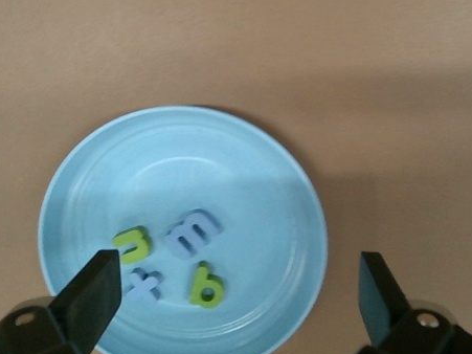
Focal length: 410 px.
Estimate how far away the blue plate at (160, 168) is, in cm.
28.1
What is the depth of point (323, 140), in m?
0.295
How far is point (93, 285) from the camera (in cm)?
12.8
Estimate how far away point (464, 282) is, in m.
0.310
